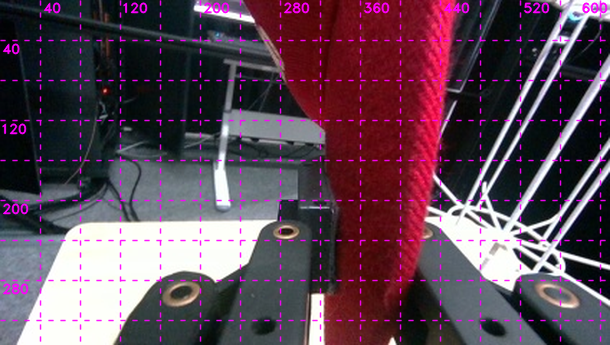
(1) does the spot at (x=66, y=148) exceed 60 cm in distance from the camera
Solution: yes
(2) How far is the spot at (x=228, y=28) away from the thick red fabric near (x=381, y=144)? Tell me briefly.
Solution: That's roughly 165.5 cm.
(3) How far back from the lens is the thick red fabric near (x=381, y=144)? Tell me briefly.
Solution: About 6.4 cm.
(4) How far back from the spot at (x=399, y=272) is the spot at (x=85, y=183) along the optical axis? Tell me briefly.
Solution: My estimate is 131.6 cm.
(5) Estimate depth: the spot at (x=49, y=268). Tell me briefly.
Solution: The camera is 103.9 cm from the spot at (x=49, y=268).
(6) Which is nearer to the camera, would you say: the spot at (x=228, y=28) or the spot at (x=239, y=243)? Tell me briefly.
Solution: Should be the spot at (x=239, y=243).
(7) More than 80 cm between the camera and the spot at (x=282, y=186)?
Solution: yes
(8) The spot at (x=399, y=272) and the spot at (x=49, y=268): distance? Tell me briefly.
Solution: 134.4 cm or so.
